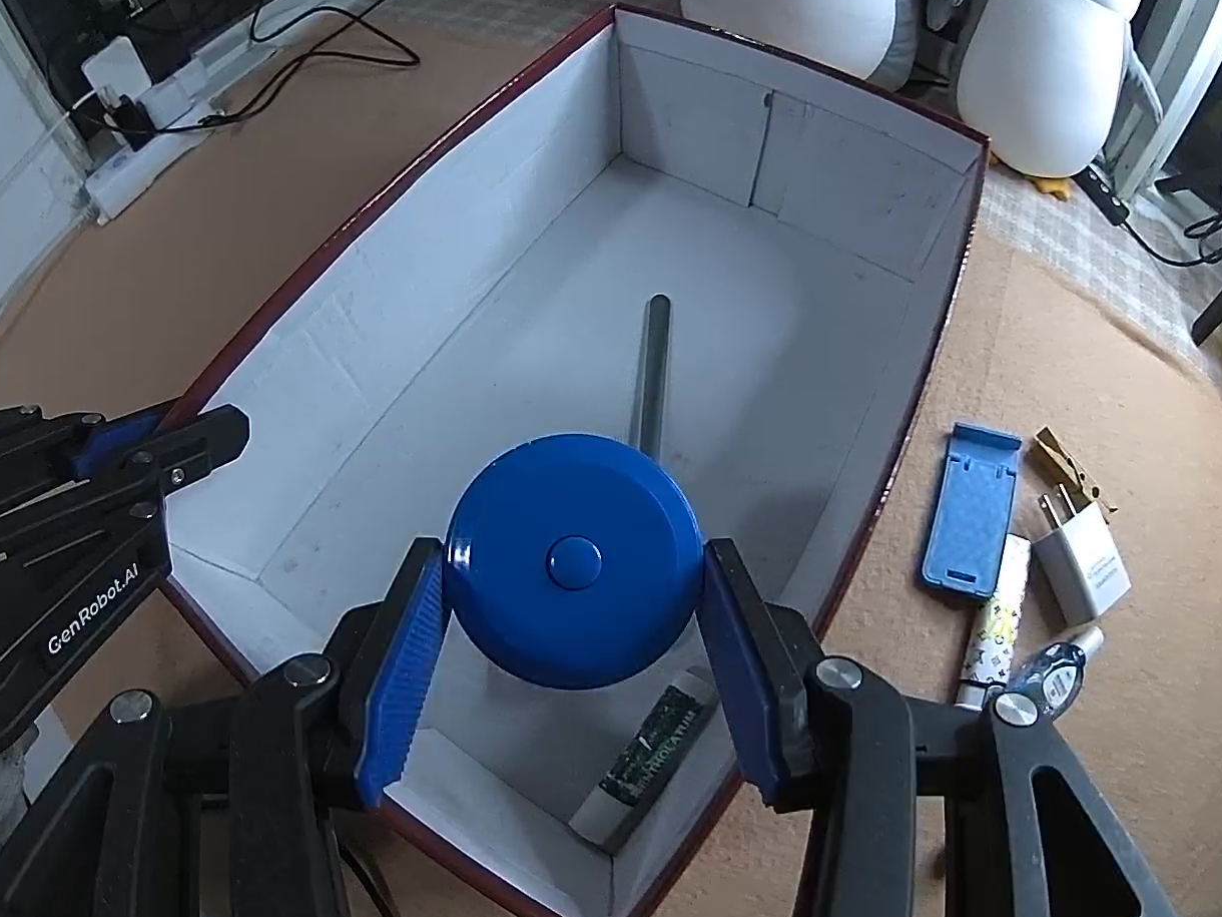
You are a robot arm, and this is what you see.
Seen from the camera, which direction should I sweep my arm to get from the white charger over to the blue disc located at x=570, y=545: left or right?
left
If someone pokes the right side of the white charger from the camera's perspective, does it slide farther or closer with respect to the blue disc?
closer
